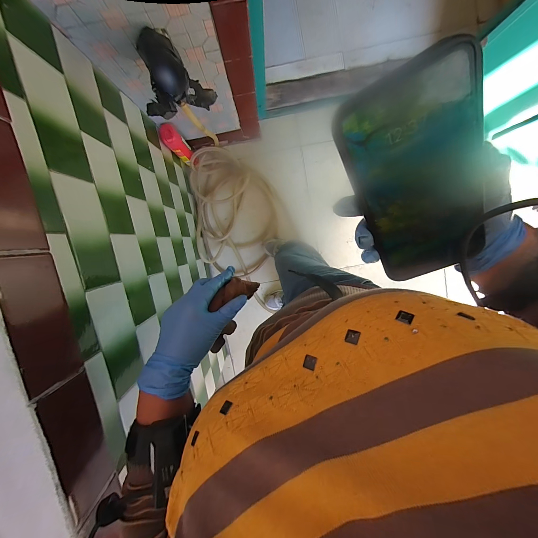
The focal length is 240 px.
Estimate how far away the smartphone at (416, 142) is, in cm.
17.5
